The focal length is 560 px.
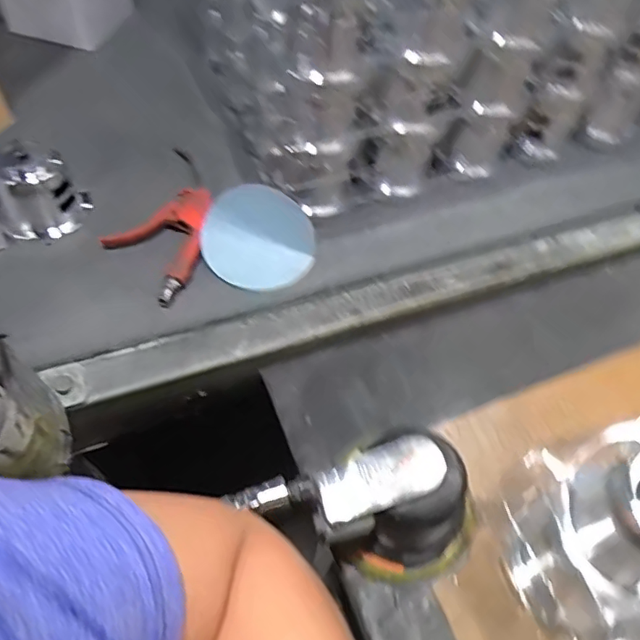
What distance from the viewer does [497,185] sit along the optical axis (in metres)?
0.656

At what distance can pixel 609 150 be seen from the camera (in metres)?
0.749

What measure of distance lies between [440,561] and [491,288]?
0.279 m

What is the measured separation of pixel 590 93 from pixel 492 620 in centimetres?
60.2

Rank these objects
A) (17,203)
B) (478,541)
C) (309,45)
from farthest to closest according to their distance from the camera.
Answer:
(17,203) → (309,45) → (478,541)

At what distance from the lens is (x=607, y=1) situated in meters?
0.581

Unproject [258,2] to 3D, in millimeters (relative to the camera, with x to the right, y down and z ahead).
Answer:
(-60, -312, 546)

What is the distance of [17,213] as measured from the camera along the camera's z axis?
55.7 centimetres

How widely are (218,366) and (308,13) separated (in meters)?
0.311

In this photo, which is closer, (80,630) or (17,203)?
(80,630)

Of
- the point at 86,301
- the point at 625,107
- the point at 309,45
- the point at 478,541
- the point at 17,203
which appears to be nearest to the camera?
the point at 478,541

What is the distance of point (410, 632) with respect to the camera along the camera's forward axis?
403 mm

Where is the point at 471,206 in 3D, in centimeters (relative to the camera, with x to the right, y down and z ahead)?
(17.4, -13.0, 63.7)

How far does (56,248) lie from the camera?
0.586m

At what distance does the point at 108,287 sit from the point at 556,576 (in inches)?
20.08

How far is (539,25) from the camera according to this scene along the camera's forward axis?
57.9 centimetres

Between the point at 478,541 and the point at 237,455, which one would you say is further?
the point at 237,455

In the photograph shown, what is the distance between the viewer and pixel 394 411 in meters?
0.509

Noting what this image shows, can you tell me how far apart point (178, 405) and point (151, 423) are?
33mm

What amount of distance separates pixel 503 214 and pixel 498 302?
0.130 metres

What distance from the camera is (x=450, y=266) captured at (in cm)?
58.6

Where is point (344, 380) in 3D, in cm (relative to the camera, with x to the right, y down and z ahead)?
(2.3, 5.6, 51.6)

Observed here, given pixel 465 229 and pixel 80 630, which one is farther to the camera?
pixel 465 229
